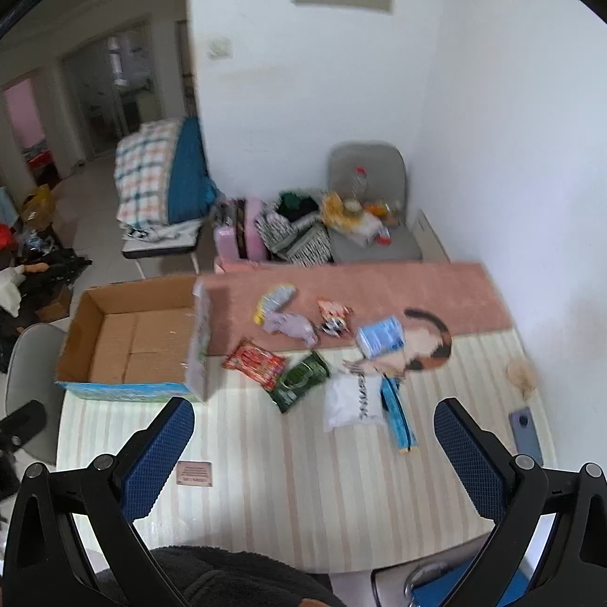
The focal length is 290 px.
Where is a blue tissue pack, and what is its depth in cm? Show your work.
Position in the image: (382, 336)
Opposite edges: (358, 347), (402, 330)
Apparent span = √((402 - 358)² + (347 - 330)²) = 47 px
Physical span ≈ 9.6 cm
Depth = focal length · physical span / apparent span = 290 · 9.6 / 47 = 59.2 cm
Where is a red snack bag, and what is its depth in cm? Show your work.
Position in the image: (253, 364)
Opposite edges: (247, 377), (263, 349)
Apparent span = √((263 - 247)² + (377 - 349)²) = 32 px
Physical span ≈ 6.4 cm
Depth = focal length · physical span / apparent span = 290 · 6.4 / 32 = 58.0 cm
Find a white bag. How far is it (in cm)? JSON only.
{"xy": [354, 404], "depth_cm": 46.8}
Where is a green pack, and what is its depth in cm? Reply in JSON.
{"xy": [300, 381], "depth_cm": 51.3}
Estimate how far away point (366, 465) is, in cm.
45.1
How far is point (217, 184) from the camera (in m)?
1.215
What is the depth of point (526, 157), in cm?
47.6
